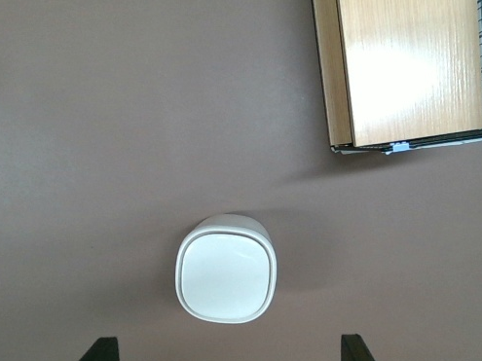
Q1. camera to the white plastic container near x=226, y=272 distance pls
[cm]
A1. About 50.1 cm from the camera.

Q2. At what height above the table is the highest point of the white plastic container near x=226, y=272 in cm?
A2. It reaches 12.7 cm.

